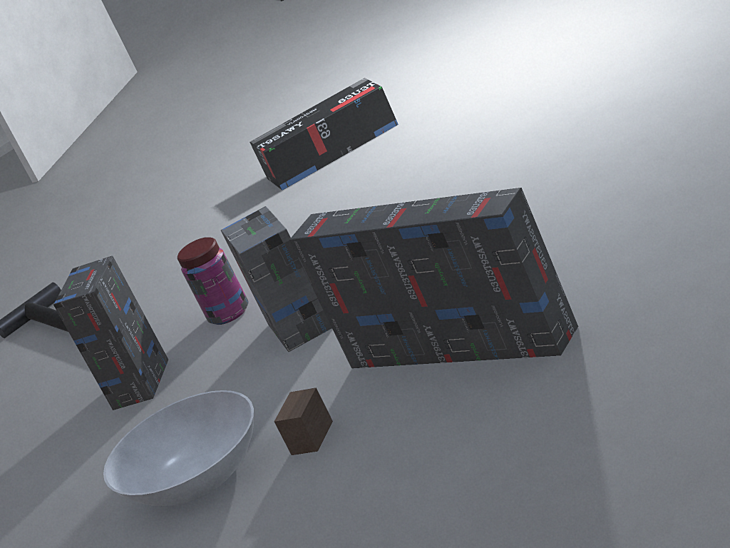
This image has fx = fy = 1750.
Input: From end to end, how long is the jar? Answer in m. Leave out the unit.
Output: 0.12
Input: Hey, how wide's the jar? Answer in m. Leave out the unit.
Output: 0.06
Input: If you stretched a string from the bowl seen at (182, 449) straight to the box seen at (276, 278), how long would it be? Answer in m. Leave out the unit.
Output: 0.25
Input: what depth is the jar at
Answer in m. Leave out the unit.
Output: 2.30
